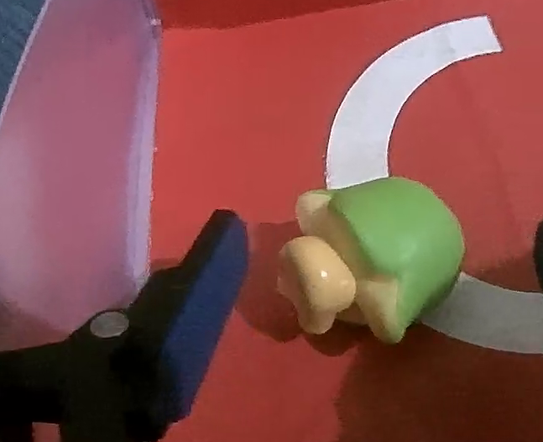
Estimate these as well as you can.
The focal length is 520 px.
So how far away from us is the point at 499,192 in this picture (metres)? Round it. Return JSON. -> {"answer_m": 0.16}
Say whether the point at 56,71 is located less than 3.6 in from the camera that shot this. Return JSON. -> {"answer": false}
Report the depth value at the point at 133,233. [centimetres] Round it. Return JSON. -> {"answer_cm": 17}
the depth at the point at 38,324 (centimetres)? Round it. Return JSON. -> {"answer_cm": 11}
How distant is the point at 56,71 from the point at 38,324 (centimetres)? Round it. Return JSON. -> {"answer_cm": 7}
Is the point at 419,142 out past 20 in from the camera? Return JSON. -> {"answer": false}
